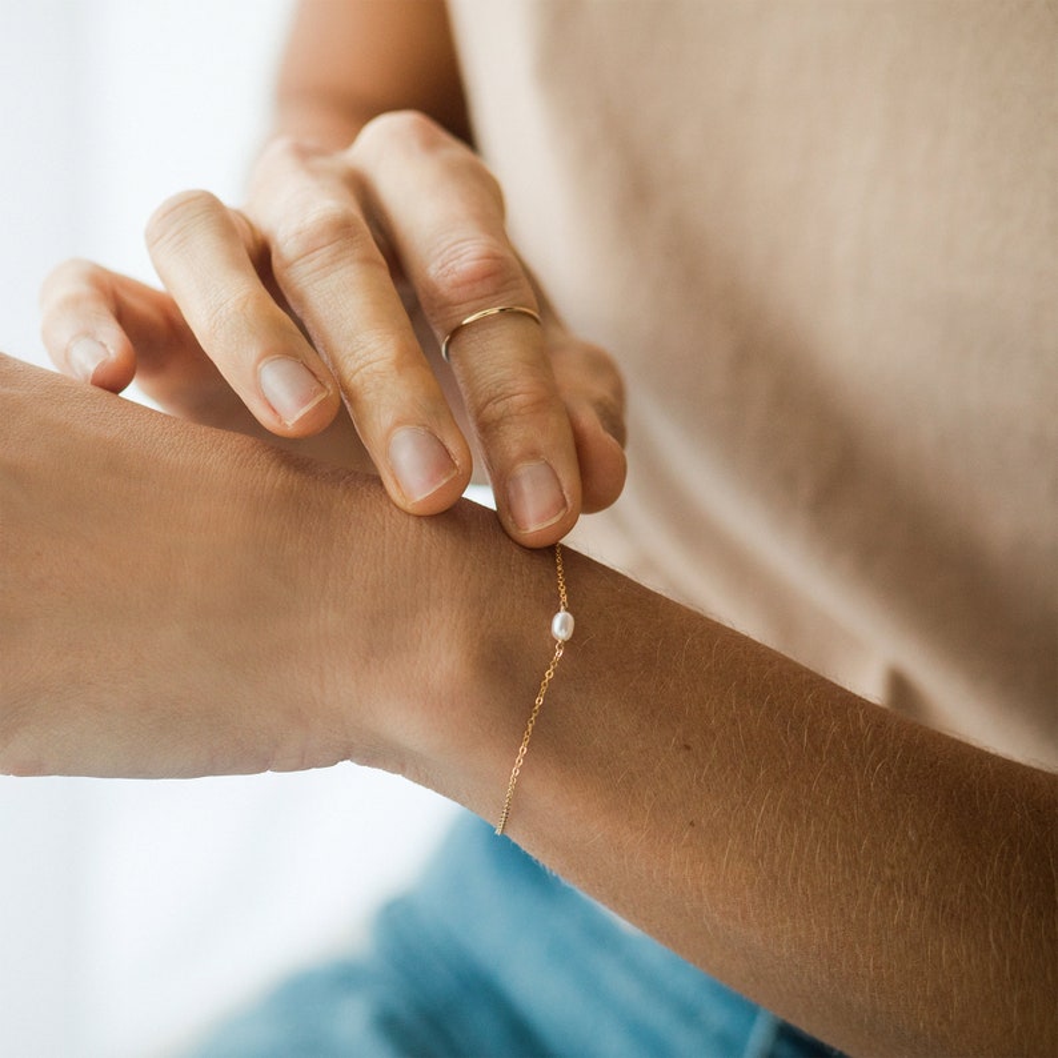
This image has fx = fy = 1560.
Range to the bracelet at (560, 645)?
about 27.6 centimeters
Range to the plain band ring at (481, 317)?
about 29.3 centimeters
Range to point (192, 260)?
about 28.7 centimeters
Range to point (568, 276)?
about 39.3 centimeters
